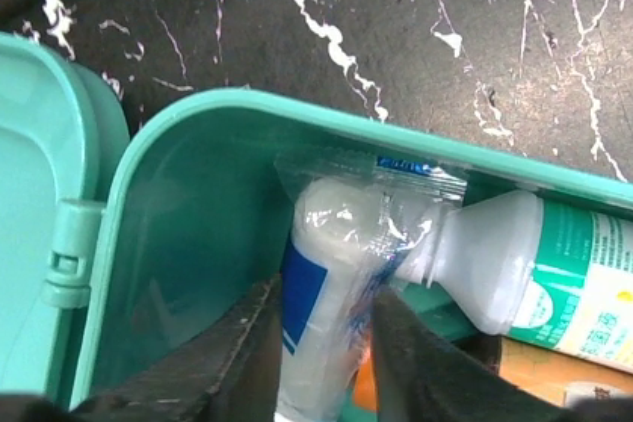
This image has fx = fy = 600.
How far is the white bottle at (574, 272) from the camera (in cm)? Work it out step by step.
Physical span ~ 4.1 cm
Endpoints: (553, 349), (592, 212)
Span in pixels = sqrt((592 - 553)**2 + (349 - 212)**2) = 142 px
Depth = focal length * physical span / span in pixels = 600 * 4.1 / 142 = 17.3 cm
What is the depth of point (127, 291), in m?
0.113
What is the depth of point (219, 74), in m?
0.229
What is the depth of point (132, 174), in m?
0.104
